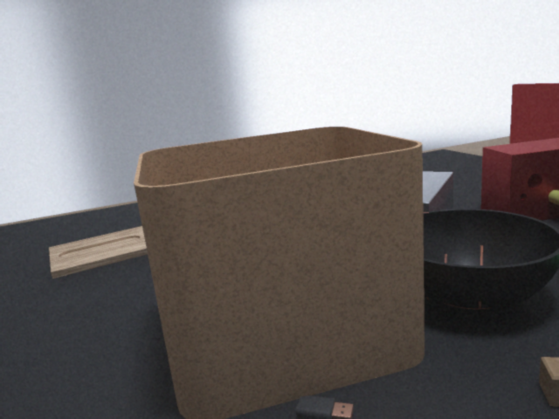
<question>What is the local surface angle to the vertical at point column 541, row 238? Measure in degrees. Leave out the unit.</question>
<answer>14</answer>
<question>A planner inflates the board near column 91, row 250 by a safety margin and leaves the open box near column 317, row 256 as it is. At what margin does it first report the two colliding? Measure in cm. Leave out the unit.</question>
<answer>18.5</answer>
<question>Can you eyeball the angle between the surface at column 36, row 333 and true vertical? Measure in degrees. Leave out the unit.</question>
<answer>90</answer>
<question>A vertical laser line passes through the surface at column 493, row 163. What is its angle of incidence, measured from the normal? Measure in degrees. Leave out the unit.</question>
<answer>90</answer>
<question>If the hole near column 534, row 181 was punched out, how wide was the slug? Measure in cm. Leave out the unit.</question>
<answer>2.0</answer>
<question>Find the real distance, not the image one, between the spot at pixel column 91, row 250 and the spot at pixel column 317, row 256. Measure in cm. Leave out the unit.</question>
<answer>45.5</answer>
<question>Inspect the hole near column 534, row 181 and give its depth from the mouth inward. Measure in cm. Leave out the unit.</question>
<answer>1.7</answer>
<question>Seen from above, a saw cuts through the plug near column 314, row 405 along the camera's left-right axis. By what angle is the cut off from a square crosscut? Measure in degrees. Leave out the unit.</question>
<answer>72</answer>
